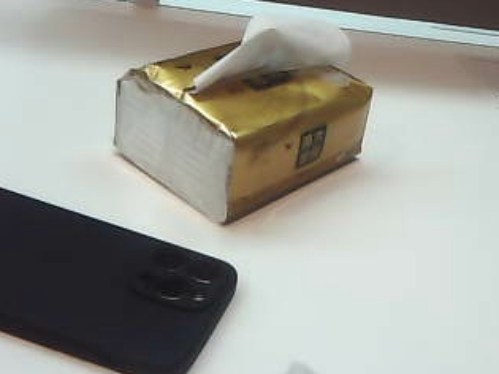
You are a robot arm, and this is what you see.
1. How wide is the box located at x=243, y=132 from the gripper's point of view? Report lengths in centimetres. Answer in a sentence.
To fit around the box located at x=243, y=132, the fingers should spread 9.4 cm.
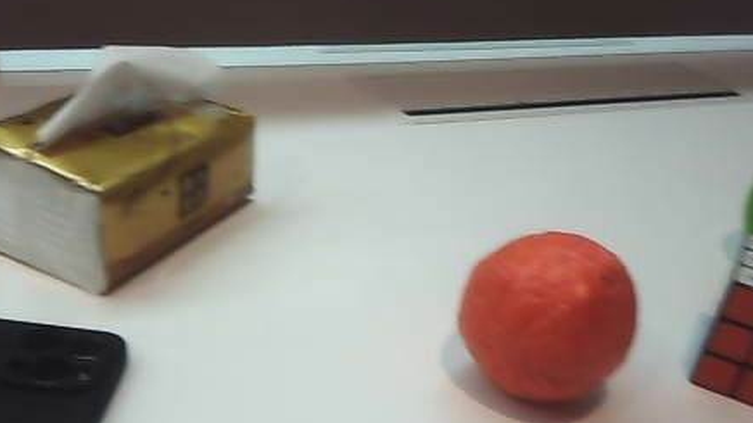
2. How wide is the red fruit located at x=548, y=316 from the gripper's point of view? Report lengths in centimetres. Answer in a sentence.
To fit around the red fruit located at x=548, y=316, the fingers should spread 7.2 cm.
